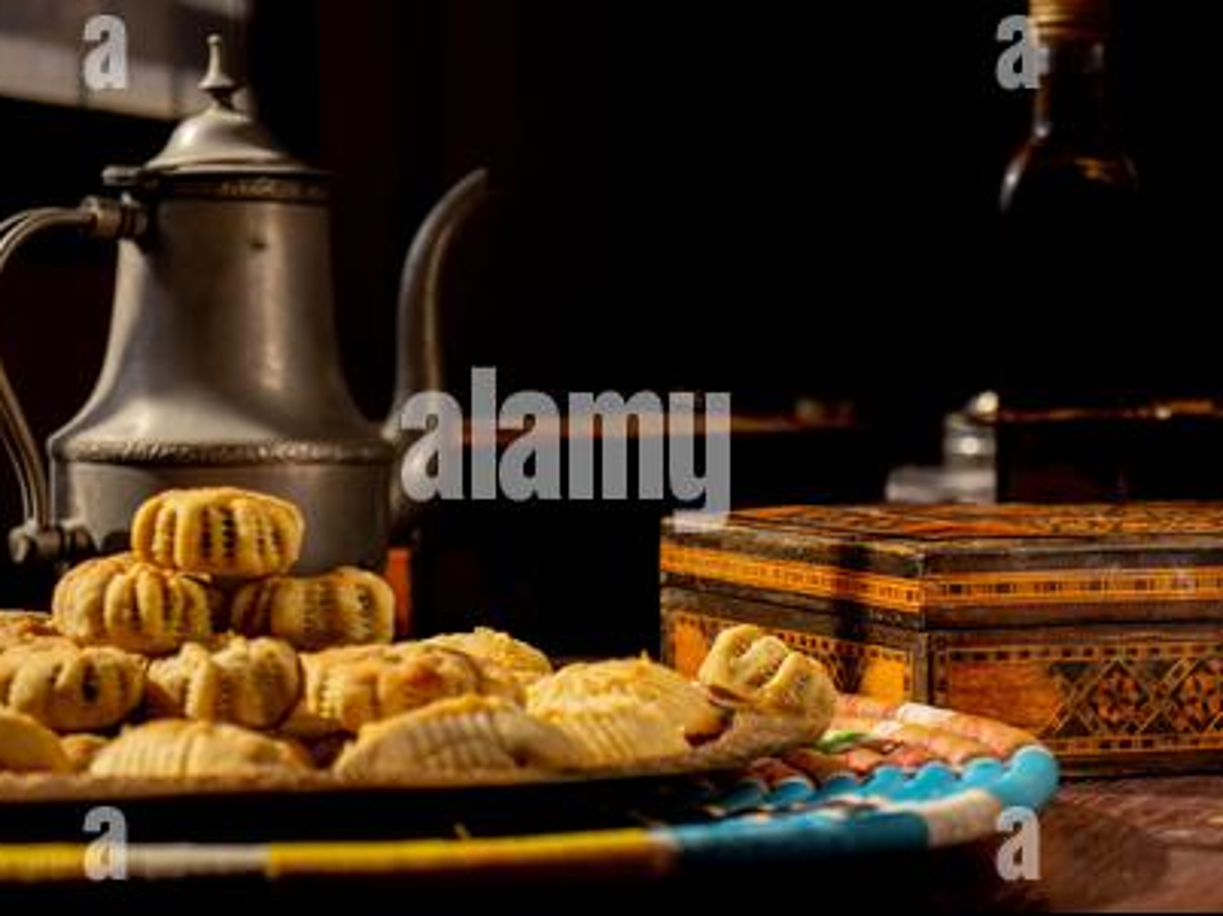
In the real world, the longest dimension of the round patterned cookie at <457, 744> is about 7 centimeters.
The estimate for the length of the teapot lid at <220, 138> is 9 centimeters.
In the real world, the longest dimension of the curved teapot spout at <424, 321> is about 16 centimeters.
The silver metal teapot at <211, 348> has a width of 24 centimeters.
